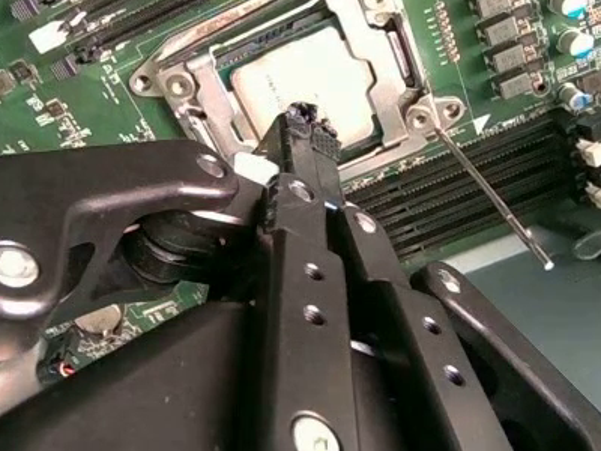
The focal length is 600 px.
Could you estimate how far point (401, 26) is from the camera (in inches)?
7.47

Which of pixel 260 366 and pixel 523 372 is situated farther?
pixel 523 372

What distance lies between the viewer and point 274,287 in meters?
0.088

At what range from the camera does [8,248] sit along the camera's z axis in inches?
2.81

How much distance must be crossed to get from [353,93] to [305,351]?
0.451 feet

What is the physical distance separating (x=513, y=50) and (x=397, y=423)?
0.504 ft

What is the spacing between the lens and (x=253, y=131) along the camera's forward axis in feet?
0.671

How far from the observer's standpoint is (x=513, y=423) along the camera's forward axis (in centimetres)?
10.6

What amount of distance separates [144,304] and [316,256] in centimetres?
16.5

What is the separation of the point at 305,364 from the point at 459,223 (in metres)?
0.179

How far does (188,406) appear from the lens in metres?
0.071

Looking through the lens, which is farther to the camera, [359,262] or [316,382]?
[359,262]

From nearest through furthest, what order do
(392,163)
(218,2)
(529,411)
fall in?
(529,411), (218,2), (392,163)

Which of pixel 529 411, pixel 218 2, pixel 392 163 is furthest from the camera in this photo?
pixel 392 163

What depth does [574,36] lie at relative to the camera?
0.652 feet

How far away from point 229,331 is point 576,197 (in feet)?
0.613

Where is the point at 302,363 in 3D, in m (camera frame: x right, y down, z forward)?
(0.000, 0.017, 0.076)

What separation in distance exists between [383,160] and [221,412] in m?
0.161

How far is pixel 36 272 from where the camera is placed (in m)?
0.071

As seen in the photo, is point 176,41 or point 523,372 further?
point 176,41

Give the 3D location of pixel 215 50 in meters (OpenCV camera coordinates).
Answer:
(-0.028, -0.057, 0.190)

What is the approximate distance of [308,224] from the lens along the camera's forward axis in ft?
0.373

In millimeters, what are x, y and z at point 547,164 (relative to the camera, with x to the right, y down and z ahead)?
(93, -23, 231)
